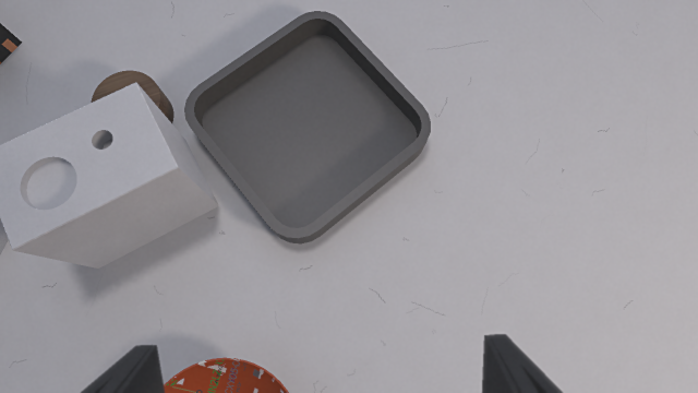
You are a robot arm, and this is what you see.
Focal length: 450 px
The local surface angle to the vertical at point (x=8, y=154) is 90°.
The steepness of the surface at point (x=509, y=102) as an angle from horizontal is 0°.
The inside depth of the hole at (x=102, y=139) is 1.1 cm.
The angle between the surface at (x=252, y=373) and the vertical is 45°.
